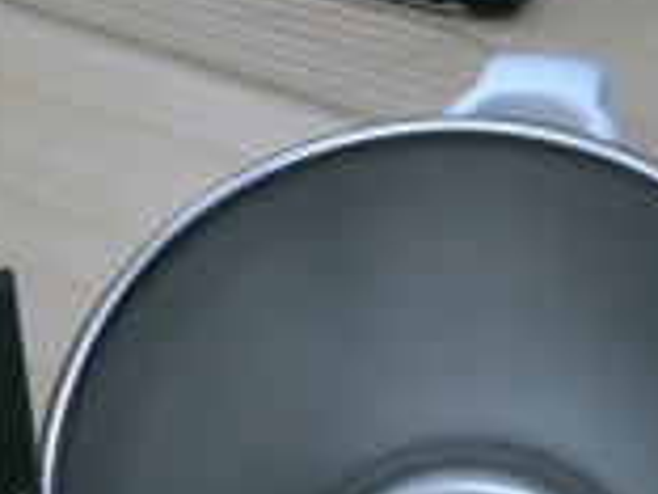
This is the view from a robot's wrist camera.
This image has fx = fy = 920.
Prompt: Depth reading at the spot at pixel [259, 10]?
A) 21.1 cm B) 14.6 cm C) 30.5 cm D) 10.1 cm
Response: C)

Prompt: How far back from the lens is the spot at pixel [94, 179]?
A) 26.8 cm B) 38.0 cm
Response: A)

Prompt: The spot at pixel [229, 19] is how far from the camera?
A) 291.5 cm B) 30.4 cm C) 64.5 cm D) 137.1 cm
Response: B)

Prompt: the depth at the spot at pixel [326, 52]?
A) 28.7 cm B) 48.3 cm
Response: A)

